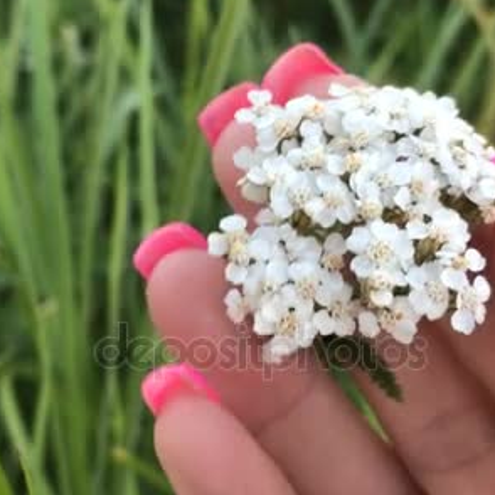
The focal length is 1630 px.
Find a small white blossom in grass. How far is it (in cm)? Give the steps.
Position in the image: (361, 216)
Edges: (226, 276), (492, 155)
Size in the image = √((492 − 226)² + (276 − 155)²) = 292 px
True size ≈ 4.4 cm
Depth = focal length × true size ÷ size in the image = 1630 × 4.4 ÷ 292 = 24.6 cm
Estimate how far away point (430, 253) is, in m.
0.246
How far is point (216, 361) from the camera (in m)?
0.266
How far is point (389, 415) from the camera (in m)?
0.279
